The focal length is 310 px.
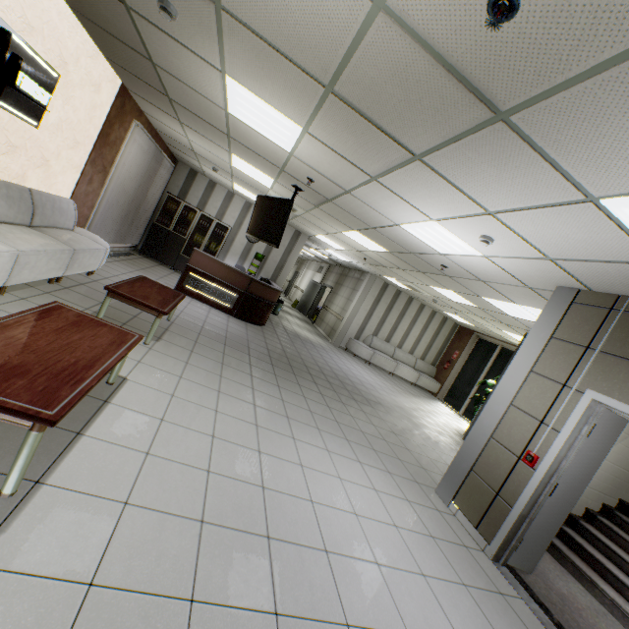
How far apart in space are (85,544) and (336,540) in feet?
5.93

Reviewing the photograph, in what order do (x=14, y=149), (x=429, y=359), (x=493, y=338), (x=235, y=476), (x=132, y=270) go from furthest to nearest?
(x=429, y=359)
(x=493, y=338)
(x=132, y=270)
(x=14, y=149)
(x=235, y=476)

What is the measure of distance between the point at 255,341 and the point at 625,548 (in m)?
6.95

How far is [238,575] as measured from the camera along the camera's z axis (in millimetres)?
1910

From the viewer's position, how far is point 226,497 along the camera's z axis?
8.00ft

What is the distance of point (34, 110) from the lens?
12.8ft

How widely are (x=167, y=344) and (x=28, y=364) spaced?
2748mm

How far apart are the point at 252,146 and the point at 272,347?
4278mm

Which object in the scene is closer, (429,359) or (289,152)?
(289,152)

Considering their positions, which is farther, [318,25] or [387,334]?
[387,334]

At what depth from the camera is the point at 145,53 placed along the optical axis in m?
3.83

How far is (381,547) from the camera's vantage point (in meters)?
2.79

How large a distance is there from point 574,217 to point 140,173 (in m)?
8.52

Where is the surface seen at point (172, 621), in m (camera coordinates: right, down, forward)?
(-0.69, 1.50, 1.53)

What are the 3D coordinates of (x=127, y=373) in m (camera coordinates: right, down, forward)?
(-2.00, 0.64, 3.36)

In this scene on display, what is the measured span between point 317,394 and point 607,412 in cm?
403

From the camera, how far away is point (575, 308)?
390cm

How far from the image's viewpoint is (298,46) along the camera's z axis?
2367 millimetres

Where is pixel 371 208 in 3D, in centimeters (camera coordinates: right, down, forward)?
(91, -171, 508)

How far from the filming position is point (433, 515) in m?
3.81

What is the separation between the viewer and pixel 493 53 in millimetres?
1665

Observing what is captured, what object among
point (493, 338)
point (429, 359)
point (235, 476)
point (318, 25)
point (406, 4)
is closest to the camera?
point (406, 4)

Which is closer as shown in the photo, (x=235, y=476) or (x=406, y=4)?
(x=406, y=4)
